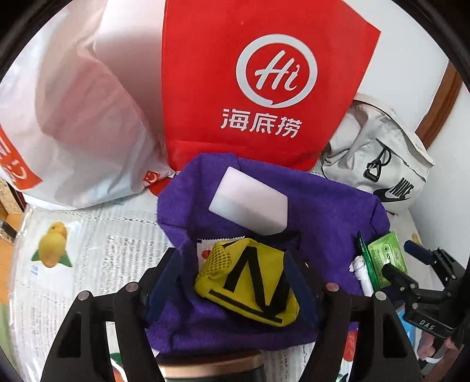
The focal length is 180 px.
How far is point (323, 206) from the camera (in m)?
0.255
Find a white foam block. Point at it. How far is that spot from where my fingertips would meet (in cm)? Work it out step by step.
Where the fingertips would meet: at (231, 251), depth ≈ 13.1 cm
White foam block: at (250, 200), depth ≈ 18.6 cm
Forward = object depth - fingertip depth = 18.6 - 13.1 = 5.5 cm
Right of the fingertips ≈ 1.9 cm
Down from the fingertips ≈ -3.9 cm
Distance = sqrt(forward^2 + right^2 + down^2) = sqrt(5.5^2 + 1.9^2 + (-3.9)^2) = 7.0 cm
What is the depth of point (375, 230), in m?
0.244
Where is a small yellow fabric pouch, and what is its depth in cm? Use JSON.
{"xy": [252, 282], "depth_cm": 15.8}
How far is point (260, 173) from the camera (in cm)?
23.3
